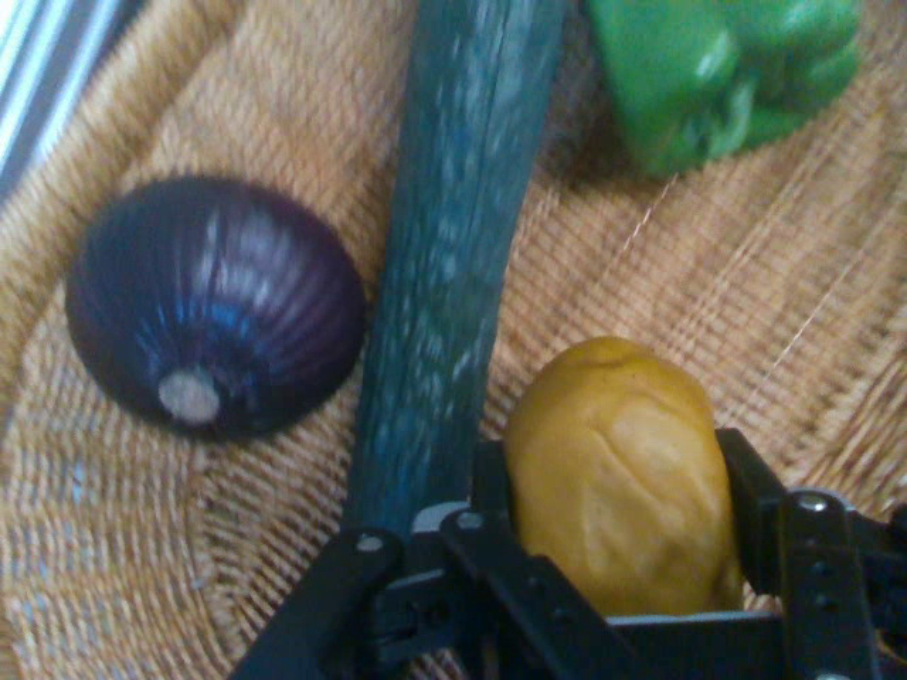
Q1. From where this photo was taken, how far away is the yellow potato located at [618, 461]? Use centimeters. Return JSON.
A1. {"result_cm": 15.6}

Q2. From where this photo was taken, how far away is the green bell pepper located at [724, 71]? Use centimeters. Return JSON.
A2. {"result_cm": 21.5}

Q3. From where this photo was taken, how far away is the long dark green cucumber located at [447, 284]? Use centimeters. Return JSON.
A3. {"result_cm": 22.3}

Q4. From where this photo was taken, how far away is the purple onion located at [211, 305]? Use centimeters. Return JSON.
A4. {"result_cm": 21.2}

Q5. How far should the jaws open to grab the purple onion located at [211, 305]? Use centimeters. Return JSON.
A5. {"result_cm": 7.7}

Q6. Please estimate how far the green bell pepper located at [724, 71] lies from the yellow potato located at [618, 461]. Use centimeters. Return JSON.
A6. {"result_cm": 11.4}

